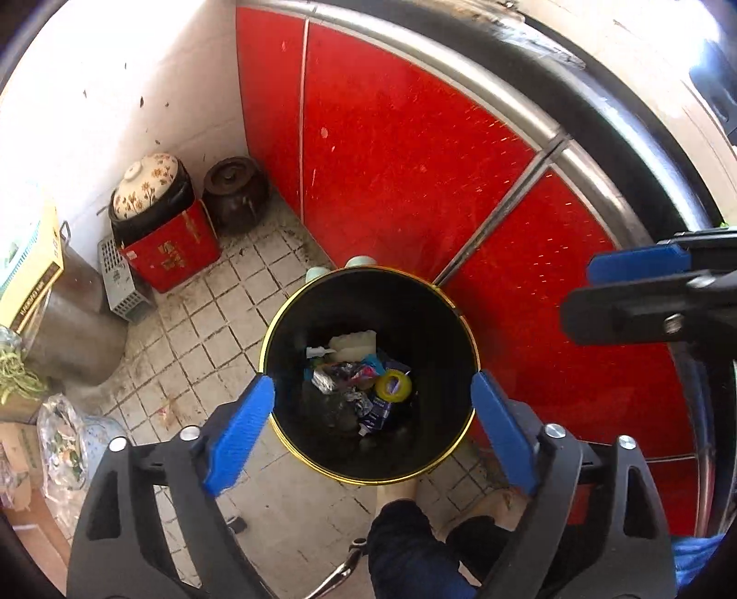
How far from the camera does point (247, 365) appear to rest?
2.340ft

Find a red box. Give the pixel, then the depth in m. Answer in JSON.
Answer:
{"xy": [173, 256], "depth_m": 0.646}

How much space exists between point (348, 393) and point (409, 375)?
10.9cm

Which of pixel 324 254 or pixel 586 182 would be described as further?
pixel 324 254

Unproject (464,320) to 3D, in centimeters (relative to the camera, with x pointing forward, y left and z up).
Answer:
(31.6, -11.1, -2.5)

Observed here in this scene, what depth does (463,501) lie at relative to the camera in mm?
652

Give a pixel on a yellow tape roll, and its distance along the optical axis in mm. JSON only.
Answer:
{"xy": [393, 385], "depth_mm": 467}

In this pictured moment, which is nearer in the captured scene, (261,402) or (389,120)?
(261,402)

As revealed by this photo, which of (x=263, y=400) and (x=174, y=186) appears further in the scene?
(x=174, y=186)

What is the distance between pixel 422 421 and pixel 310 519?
0.497 meters

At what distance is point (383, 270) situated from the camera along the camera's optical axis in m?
0.326

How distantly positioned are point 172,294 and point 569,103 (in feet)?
3.216

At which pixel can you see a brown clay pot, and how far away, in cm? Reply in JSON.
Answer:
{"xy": [236, 191], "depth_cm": 69.5}

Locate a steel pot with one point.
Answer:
(74,323)

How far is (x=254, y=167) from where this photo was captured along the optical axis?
0.734 m

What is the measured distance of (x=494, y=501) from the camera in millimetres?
608

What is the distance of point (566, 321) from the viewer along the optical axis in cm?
7.4

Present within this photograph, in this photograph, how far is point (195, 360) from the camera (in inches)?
26.97

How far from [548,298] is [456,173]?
6.37 inches

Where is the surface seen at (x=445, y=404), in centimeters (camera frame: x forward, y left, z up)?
(35.8, -10.4, -14.3)

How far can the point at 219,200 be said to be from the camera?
693 millimetres
